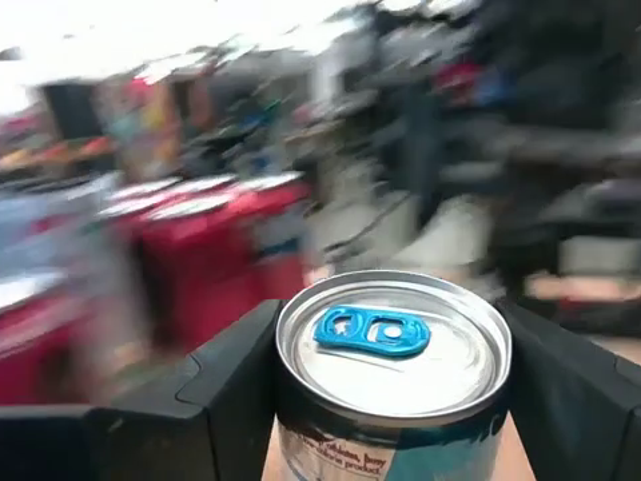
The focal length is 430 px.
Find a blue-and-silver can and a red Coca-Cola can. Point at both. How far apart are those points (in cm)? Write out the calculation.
Blue-and-silver can: at (394, 341), depth ≈ 9.1 cm
Red Coca-Cola can: at (0, 326), depth ≈ 16.9 cm
Offset in the image plane ≈ 14.7 cm
Depth offset = 16.9 − 9.1 = 7.8 cm
Total distance = √(offset in the image plane² + depth offset²) = √(14.7² + 7.8²) = 16.6 cm
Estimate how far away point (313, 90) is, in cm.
482.3
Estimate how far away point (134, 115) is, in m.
4.595
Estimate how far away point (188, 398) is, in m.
0.060
